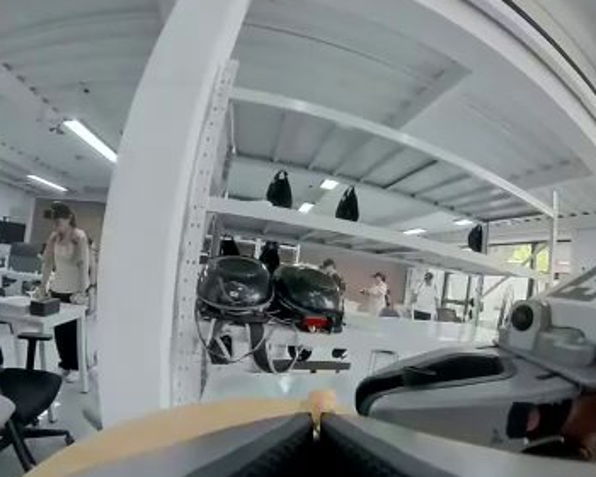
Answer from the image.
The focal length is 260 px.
### How far off is the point at (155, 140) from whoever took this picture (centimetres)?
72.9 centimetres, roughly.

### Please compare the point at (72, 336) and the point at (169, 304) and say which is nearer to the camera.
It's the point at (169, 304).

### What is the distance between the camera and the point at (179, 263) (centimetres)?
It's roughly 81.8 centimetres from the lens.

### Guess how far the point at (338, 167) is from the lens. Measure in centimetres.
Approximately 148.4 centimetres.

### camera to the point at (530, 242) distance pls
Measure in centimetres.
Roughly 395.9 centimetres from the viewpoint.

### Estimate the camera's range to the point at (203, 155). Measure in centimetres.
Maybe 86.1 centimetres.

